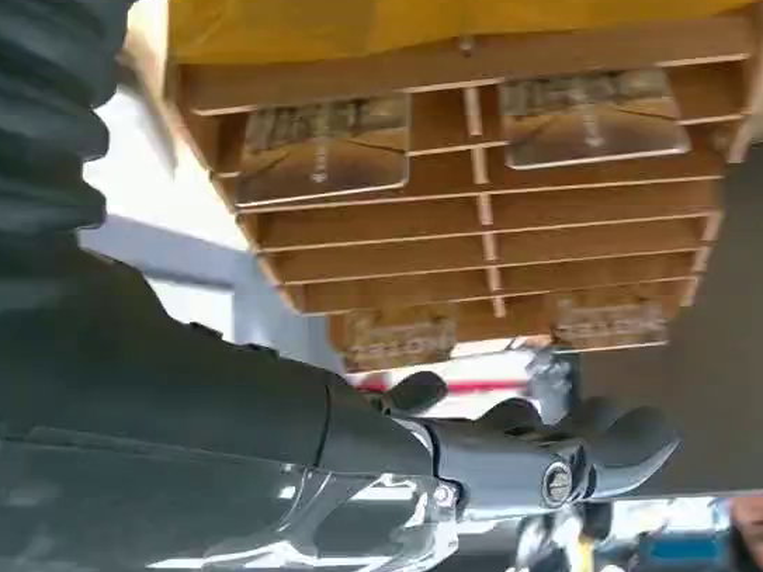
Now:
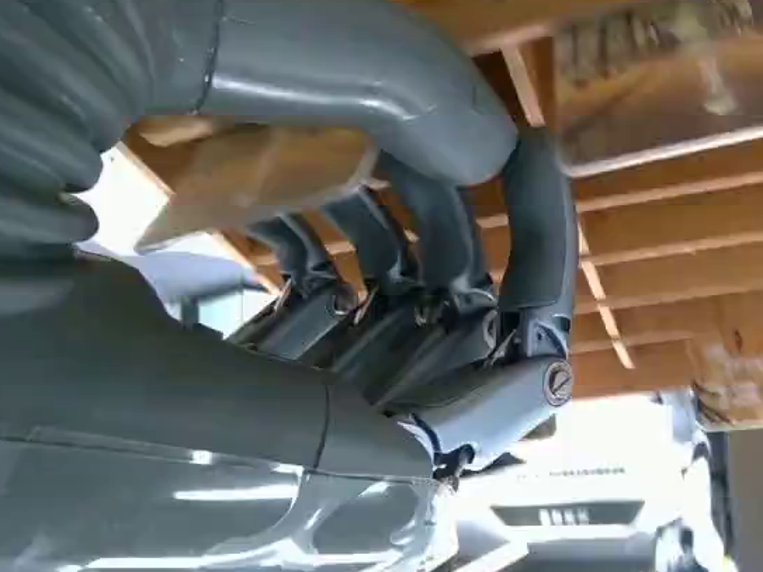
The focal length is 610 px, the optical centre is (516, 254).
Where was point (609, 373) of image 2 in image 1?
[481, 323]
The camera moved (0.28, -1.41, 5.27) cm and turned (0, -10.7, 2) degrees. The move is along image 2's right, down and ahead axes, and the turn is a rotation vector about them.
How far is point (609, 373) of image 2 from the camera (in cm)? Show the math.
Same point in image 1: (481, 323)
Lens distortion: small
With the camera's turn undone = (481, 323) rotated by (0, 10.7, -2) degrees = (598, 323)
Shift in y = 323 - 373 = -50 px
Pixels from centre = 323 - 254 = 69 px
Depth = (focal length × move down - pixels from centre × move ahead) / shift = (610 × (-1.41) - 69 × 5.27) / (-50) = (-860.1 - 363.63) / (-50) = -1223.73 / (-50) = 24.5 cm
